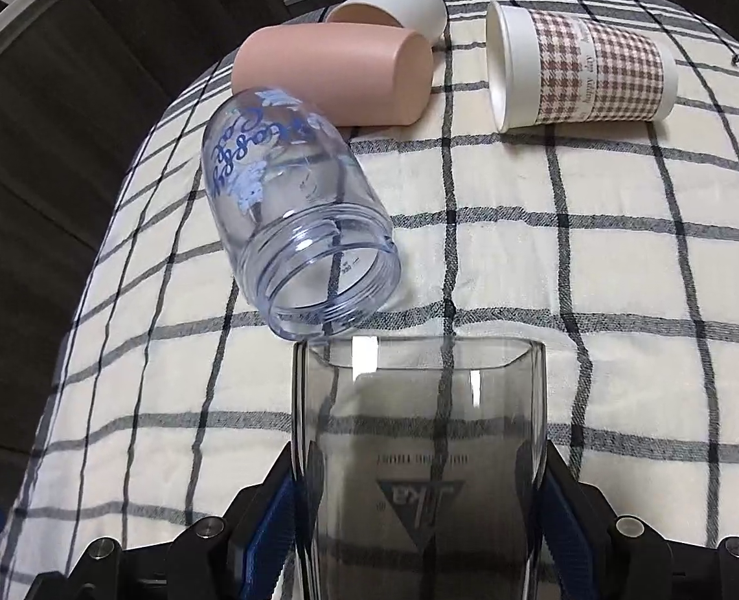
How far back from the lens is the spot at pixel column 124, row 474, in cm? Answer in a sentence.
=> Relative to the camera, the spot at pixel column 124, row 474 sits at a depth of 18.4 centimetres.
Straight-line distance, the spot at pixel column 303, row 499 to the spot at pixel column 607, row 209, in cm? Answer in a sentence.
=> The actual distance between the spot at pixel column 303, row 499 and the spot at pixel column 607, row 209 is close to 17.0 centimetres.
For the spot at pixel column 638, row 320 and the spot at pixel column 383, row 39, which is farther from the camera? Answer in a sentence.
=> Measured from the camera, the farther of the spot at pixel column 638, row 320 and the spot at pixel column 383, row 39 is the spot at pixel column 383, row 39.
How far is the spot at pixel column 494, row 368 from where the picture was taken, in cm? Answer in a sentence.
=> The depth of the spot at pixel column 494, row 368 is 8.9 centimetres.
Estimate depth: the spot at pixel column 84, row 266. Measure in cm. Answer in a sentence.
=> From the lens, the spot at pixel column 84, row 266 is about 62.6 centimetres away.
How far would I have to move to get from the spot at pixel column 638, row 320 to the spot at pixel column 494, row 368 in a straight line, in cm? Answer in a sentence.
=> The distance from the spot at pixel column 638, row 320 to the spot at pixel column 494, row 368 is 8.8 centimetres.
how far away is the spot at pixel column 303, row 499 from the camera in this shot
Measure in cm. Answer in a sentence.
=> From the lens, the spot at pixel column 303, row 499 is about 8.8 centimetres away.
